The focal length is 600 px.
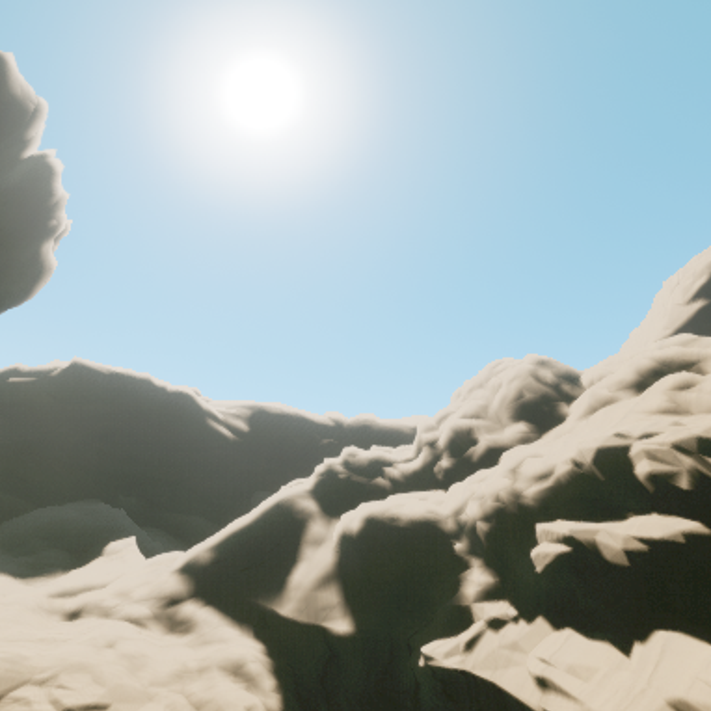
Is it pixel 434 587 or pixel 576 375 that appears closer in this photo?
pixel 434 587

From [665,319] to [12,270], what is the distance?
6809 centimetres

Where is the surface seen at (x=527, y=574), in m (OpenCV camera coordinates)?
(5.59, 7.07, 21.39)

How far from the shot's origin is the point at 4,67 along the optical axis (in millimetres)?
19248

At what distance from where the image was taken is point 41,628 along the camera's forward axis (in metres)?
24.8

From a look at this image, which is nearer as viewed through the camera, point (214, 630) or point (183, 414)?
point (214, 630)

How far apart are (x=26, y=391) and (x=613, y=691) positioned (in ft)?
145

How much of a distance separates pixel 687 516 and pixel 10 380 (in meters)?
45.3

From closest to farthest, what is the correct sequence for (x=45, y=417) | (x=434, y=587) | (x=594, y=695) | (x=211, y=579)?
(x=594, y=695), (x=434, y=587), (x=211, y=579), (x=45, y=417)

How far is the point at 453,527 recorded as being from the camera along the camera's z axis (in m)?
26.5

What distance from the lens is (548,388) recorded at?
33.1 m

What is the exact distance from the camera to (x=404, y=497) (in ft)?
99.8

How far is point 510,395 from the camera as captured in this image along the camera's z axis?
34011mm

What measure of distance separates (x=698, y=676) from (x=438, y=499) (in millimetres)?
15733

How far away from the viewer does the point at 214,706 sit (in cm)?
2210

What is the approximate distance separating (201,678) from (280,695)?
9.76 ft

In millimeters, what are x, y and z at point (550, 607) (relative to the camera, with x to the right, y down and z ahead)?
(5851, 7559, 19973)

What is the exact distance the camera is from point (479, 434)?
3240 cm

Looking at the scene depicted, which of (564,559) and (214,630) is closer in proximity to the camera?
(564,559)

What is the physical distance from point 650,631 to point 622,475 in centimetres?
499

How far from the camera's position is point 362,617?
2525cm

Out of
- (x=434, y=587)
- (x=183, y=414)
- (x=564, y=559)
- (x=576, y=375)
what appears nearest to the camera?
(x=564, y=559)

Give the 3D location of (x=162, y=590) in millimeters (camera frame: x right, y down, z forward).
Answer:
(-9029, 10700, 28509)
